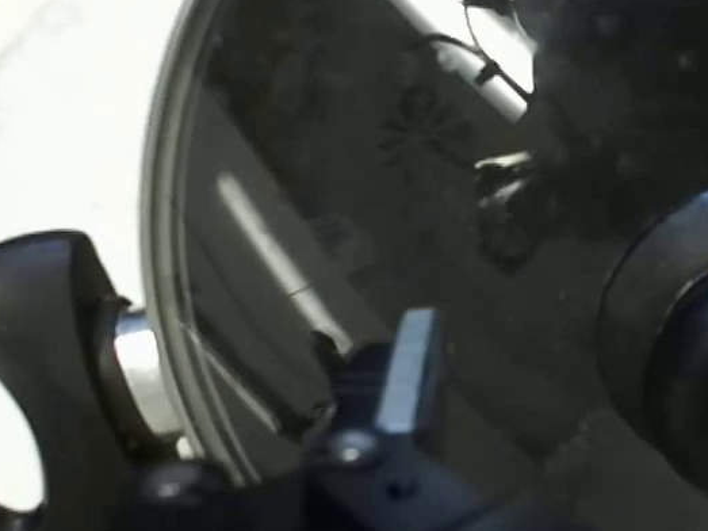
Tell me how far it is between the point at x=494, y=255 and the point at x=382, y=180. [cm] Leave out the unit. 2.7
Given 10 cm, is the point at x=314, y=275 nearer the camera than that? Reply YES or NO. NO
i need the depth for the point at x=382, y=180
[cm] Leave out the unit. 19.7
The point at x=54, y=417 and the point at x=512, y=111: which is further from the camera? point at x=54, y=417
